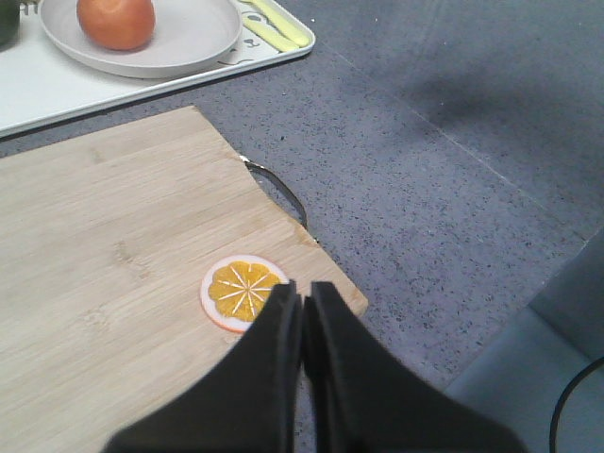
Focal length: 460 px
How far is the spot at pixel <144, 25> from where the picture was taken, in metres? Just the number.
0.45

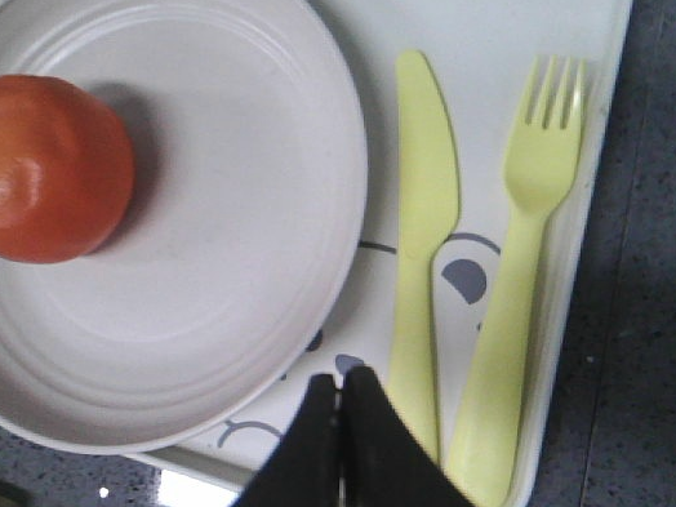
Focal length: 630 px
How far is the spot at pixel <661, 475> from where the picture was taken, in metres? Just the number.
0.21

